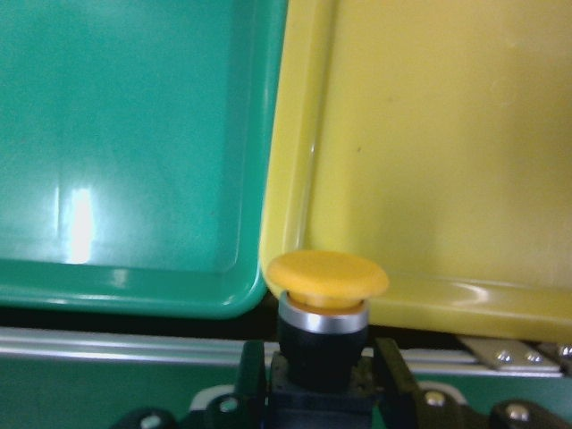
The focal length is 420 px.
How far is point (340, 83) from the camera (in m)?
0.240
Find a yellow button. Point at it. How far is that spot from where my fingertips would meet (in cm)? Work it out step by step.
Where the fingertips would meet: pixel (318, 364), depth ≈ 16.0 cm
Yellow button: pixel (320, 279), depth ≈ 13.1 cm
Ahead = object depth - fingertip depth = 13.1 - 16.0 = -2.9 cm
Right of the fingertips ≈ -0.2 cm
Down from the fingertips ≈ -3.7 cm
Distance = sqrt(ahead^2 + right^2 + down^2) = sqrt((-2.9)^2 + (-0.2)^2 + (-3.7)^2) = 4.7 cm
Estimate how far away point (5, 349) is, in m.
0.179
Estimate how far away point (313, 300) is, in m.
0.132
